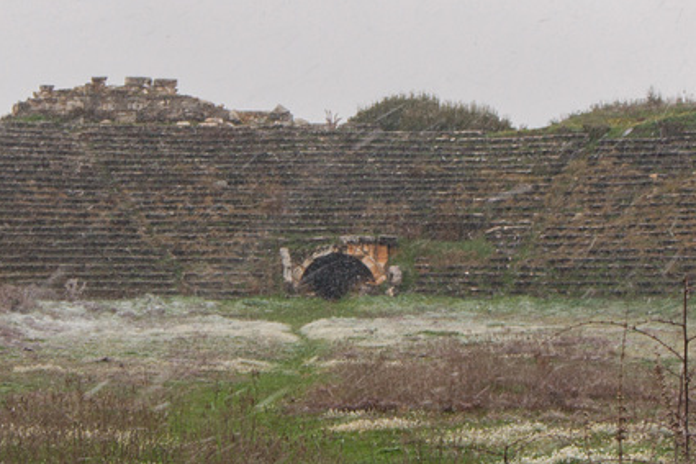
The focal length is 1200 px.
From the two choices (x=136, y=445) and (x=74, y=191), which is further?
(x=74, y=191)

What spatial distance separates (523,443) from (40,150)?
2920 centimetres

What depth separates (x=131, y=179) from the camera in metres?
37.3

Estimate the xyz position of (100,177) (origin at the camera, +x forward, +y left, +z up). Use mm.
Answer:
(37251, 7732, 1686)

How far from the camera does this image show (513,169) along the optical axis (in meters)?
37.8

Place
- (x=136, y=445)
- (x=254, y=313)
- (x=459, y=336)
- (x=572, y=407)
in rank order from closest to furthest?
(x=136, y=445)
(x=572, y=407)
(x=459, y=336)
(x=254, y=313)

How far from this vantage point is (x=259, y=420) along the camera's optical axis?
528 inches

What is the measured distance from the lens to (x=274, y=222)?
35431 millimetres

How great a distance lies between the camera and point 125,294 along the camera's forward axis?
101ft

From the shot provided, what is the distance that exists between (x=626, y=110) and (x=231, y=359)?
2739cm

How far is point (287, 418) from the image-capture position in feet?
45.3

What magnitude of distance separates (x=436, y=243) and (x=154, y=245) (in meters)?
8.06

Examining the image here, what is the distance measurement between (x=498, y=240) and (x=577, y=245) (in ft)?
7.83

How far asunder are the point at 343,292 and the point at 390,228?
292cm

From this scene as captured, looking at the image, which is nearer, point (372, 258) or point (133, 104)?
point (372, 258)

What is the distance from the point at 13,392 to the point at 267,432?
350 centimetres

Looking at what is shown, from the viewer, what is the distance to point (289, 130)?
4105 centimetres

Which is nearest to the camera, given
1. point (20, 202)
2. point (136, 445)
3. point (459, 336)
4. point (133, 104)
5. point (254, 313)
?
point (136, 445)

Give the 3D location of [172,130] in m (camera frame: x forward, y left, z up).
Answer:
(40.77, 5.99, 3.46)

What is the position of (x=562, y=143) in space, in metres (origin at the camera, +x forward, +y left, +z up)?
(38.69, -6.89, 2.84)

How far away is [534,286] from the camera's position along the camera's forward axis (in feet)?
103

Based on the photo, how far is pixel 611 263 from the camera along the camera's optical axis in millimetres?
31551

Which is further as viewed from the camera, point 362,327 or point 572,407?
point 362,327
